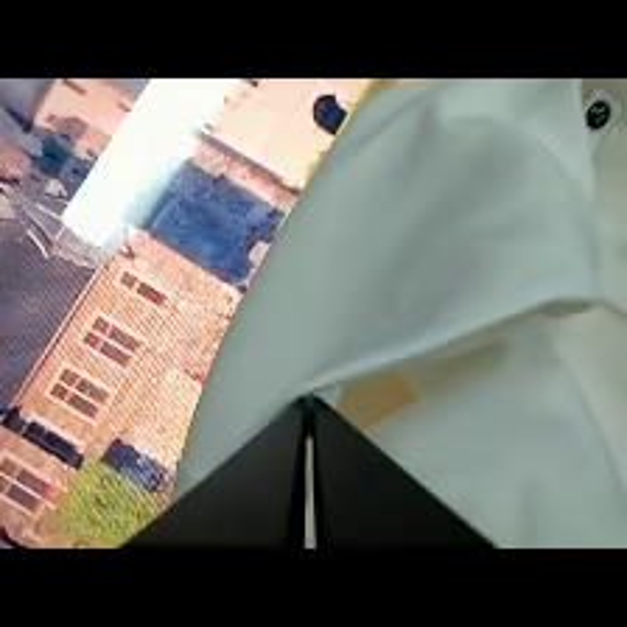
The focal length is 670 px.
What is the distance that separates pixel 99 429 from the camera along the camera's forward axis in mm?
263

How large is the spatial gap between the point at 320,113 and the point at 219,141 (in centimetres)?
4.2

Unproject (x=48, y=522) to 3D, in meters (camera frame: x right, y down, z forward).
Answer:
(-0.095, 0.077, 0.261)

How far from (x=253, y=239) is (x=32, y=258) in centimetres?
8.7

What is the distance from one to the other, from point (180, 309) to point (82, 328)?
0.129ft

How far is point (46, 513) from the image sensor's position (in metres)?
0.26

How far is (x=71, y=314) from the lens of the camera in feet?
0.87

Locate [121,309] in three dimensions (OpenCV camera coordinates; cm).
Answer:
(-6.7, -0.6, 26.6)

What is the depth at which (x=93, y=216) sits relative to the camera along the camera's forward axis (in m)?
0.27

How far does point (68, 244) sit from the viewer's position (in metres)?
0.27

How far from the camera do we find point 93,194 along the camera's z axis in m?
0.27

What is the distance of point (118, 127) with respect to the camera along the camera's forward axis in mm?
267

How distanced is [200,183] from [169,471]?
115 mm

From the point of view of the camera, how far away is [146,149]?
0.878 ft

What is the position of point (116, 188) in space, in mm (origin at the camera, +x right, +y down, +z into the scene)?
(-70, -54, 267)

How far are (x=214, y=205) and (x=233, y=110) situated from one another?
0.128 feet

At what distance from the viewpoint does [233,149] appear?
269 millimetres

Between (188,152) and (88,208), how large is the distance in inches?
1.80
